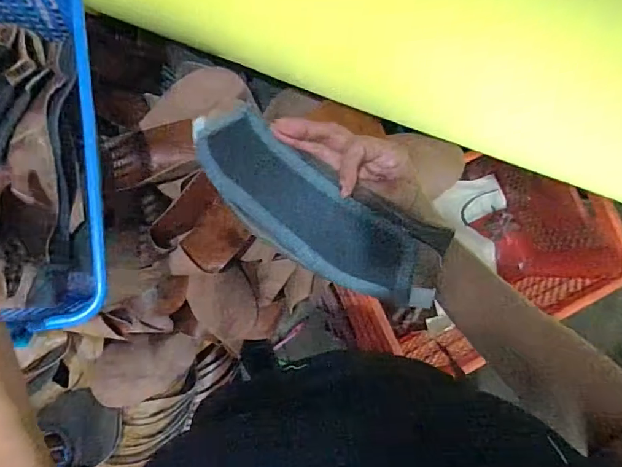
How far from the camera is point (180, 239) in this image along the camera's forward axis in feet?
2.43

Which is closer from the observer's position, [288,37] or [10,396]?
[10,396]

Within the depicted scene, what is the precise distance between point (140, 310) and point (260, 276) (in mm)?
237

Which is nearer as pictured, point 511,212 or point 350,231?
point 350,231

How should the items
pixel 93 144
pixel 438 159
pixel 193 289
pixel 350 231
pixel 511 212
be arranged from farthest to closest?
pixel 511 212 > pixel 193 289 > pixel 438 159 > pixel 93 144 > pixel 350 231

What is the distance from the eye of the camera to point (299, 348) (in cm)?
132.7

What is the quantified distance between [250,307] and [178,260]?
0.689ft

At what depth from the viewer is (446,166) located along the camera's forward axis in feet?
2.47

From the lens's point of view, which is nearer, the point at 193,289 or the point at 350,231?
the point at 350,231

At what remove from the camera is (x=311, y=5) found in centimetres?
102.2

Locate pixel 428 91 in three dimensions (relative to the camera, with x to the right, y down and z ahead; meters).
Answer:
(0.289, -0.349, 1.144)

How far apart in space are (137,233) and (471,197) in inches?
30.76

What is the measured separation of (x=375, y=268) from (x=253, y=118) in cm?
18.0

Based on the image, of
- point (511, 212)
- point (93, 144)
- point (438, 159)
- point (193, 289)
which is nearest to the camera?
point (93, 144)

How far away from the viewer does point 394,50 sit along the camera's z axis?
1.16m

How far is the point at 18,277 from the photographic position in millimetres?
593

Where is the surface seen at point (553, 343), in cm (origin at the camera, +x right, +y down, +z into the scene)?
(19.6, 8.9, 37.8)

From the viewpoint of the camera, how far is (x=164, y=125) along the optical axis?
695 millimetres

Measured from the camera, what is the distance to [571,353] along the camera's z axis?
37.3 centimetres

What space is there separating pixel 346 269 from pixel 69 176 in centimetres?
40.4

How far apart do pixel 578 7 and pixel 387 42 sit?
1.350 ft

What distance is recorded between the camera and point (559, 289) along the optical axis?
0.93m

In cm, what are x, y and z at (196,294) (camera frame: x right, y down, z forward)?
(-20.7, 11.1, 83.1)
